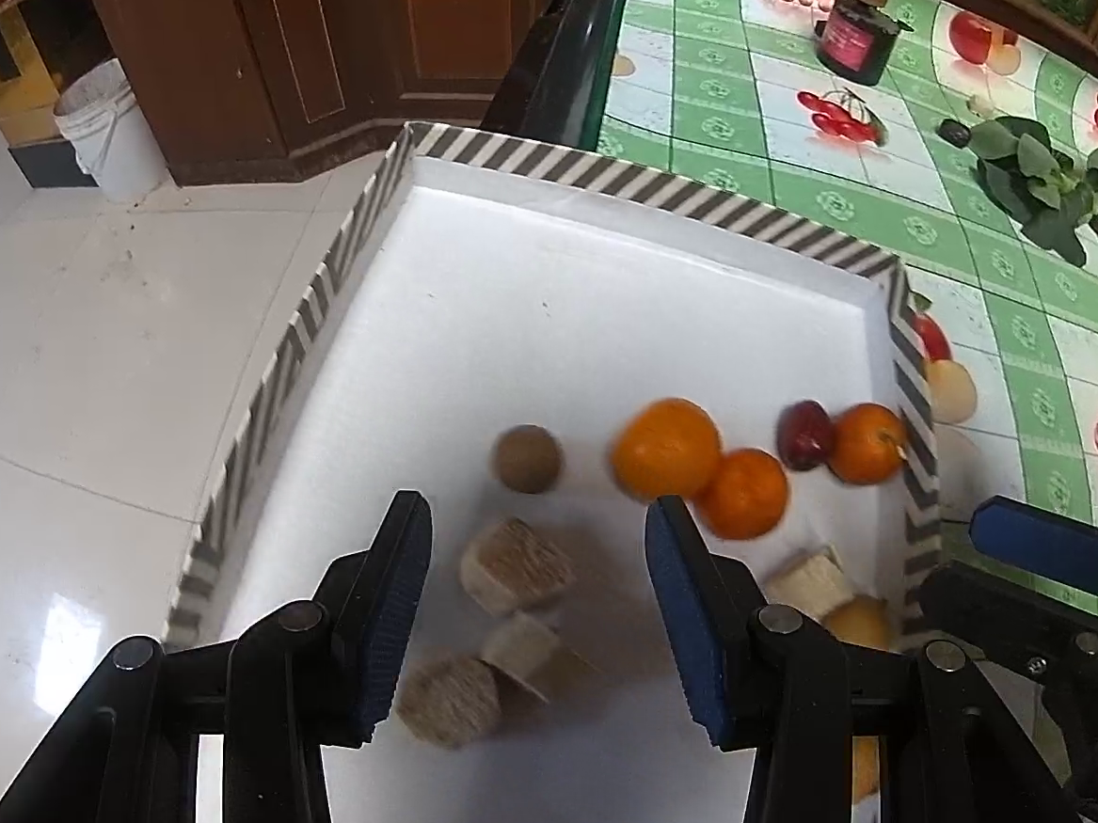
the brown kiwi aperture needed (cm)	2.4
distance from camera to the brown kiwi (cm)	18.5
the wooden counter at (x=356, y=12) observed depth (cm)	110.0
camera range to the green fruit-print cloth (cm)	28.0
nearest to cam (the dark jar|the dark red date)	dark red date
